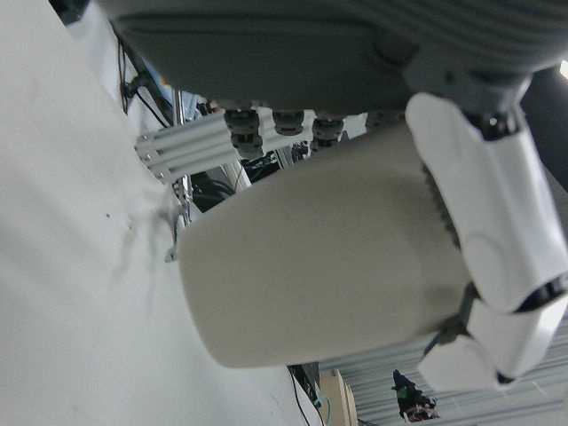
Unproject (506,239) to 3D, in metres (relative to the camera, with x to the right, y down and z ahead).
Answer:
(0.040, 0.005, 0.074)

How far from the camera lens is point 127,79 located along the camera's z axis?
0.766 meters

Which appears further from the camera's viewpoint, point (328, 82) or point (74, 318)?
point (74, 318)

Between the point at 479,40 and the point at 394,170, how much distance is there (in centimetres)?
5.5

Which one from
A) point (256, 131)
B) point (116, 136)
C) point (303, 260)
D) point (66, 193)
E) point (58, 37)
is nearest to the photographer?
point (303, 260)

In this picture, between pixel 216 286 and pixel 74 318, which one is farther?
pixel 74 318

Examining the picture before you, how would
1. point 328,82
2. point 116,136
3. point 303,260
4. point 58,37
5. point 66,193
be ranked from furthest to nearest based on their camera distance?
point 116,136 > point 58,37 > point 66,193 > point 303,260 > point 328,82

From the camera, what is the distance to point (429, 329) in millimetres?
112

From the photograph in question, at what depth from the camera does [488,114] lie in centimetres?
6.9

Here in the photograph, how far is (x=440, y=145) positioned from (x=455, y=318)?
5.4cm

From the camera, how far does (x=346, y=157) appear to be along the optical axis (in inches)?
4.66

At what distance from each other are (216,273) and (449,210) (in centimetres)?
7.1

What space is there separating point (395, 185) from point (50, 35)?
45.3 centimetres

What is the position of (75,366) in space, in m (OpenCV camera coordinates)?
(-0.175, 0.130, 0.342)

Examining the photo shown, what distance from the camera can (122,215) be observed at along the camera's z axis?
0.470 m

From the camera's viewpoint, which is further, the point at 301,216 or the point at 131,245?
the point at 131,245

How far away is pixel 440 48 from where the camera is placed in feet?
0.205

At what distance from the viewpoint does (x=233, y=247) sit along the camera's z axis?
12.4 centimetres

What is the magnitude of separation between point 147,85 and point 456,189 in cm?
82.3

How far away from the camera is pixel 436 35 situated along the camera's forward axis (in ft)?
0.197

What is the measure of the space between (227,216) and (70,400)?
290mm

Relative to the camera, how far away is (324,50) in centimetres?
7.8

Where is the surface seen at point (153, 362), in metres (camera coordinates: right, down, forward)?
(-0.146, 0.167, 0.453)
